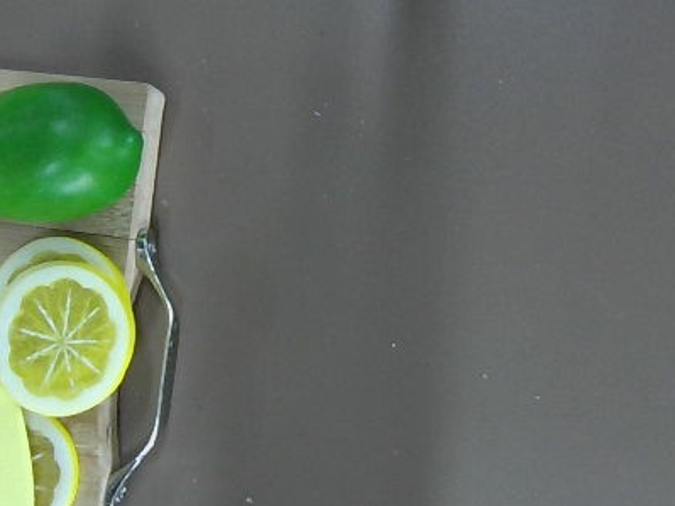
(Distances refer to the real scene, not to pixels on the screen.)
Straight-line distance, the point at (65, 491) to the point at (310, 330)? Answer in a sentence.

The distance separating the point at (65, 491) and the point at (310, 330) is roughly 11.8 cm.

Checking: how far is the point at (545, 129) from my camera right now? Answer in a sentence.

The distance from the camera to the point at (545, 129) is 31.8 cm.

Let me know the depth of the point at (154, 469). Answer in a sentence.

Seen from the camera, the point at (154, 469) lies at a depth of 34.0 cm.

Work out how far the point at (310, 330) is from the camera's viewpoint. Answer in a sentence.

The distance between the lens and the point at (310, 330) is 33.1 cm.

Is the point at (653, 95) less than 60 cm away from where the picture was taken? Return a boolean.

True

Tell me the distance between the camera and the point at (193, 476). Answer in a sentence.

The camera is separated from the point at (193, 476) by 33.7 cm.

